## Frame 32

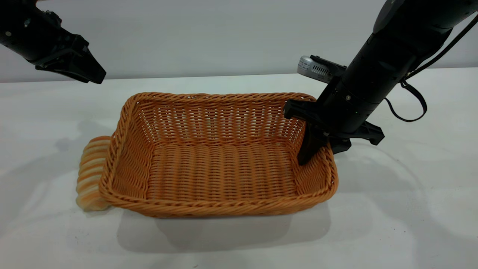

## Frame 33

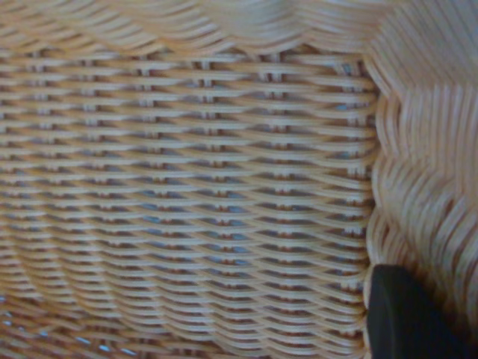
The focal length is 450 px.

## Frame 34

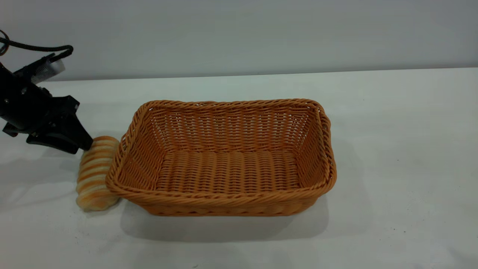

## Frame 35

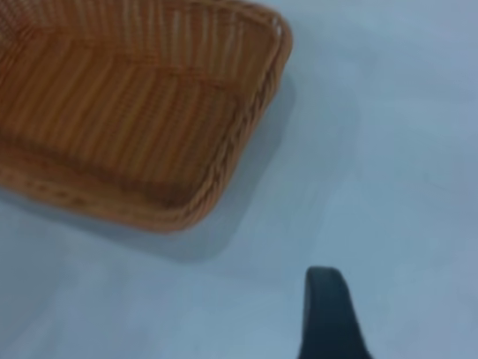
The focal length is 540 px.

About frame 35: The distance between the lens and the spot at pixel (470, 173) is 44.7 cm.
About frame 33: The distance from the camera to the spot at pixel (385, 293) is 10.9 cm.
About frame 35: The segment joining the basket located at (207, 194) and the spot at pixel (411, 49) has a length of 26.1 cm.
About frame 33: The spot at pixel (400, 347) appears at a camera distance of 8.6 cm.
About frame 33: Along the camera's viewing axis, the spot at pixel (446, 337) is 9.2 cm out.
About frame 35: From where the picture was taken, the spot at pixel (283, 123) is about 47.6 cm away.
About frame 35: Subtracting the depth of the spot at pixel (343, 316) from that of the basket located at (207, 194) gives 25.4 cm.
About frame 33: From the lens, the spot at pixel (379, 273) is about 11.9 cm away.
